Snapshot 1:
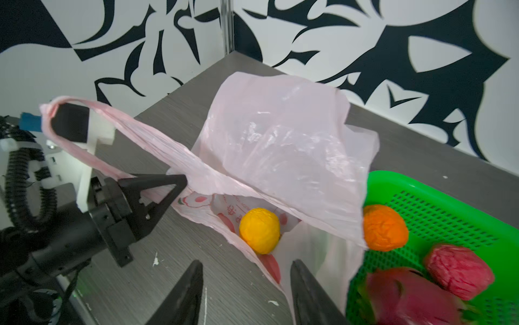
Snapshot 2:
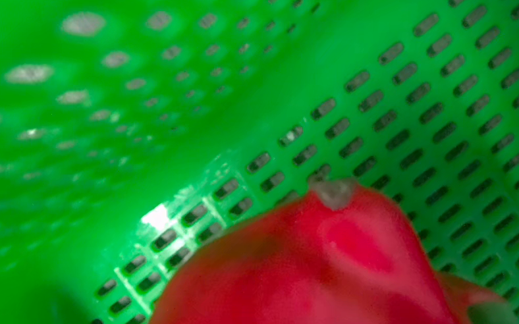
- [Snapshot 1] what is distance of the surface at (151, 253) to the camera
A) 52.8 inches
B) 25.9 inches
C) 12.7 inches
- C
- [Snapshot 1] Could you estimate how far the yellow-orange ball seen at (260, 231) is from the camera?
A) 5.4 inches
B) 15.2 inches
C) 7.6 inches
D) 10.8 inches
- D
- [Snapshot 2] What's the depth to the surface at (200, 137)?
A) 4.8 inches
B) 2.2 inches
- A
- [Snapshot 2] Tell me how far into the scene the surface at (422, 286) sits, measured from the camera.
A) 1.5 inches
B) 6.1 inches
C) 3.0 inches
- C
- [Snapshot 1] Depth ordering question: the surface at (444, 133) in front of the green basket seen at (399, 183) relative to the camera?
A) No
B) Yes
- A
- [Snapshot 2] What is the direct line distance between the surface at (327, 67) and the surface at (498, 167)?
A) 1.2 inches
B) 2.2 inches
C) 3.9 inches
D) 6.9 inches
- B
